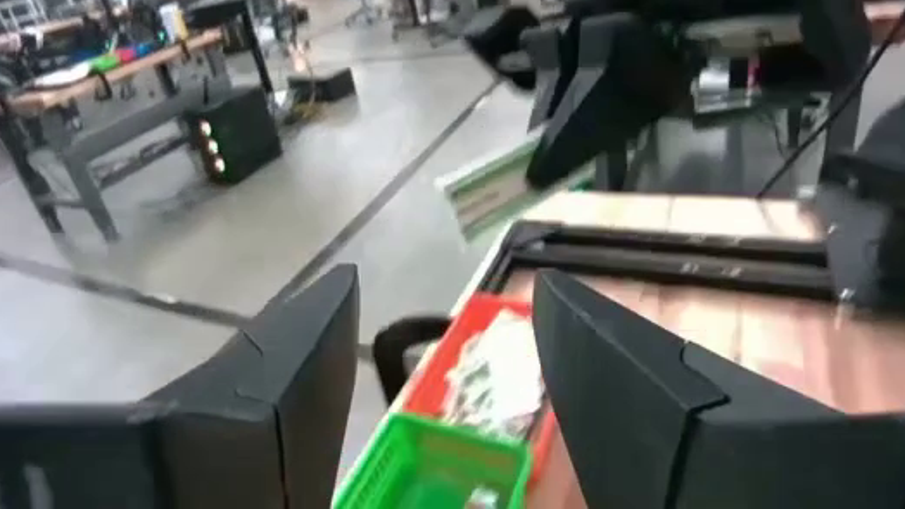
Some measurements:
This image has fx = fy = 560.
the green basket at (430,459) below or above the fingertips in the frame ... below
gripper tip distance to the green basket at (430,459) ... 14 inches
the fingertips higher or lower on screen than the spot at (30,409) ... higher
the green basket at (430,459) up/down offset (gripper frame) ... 11 inches down
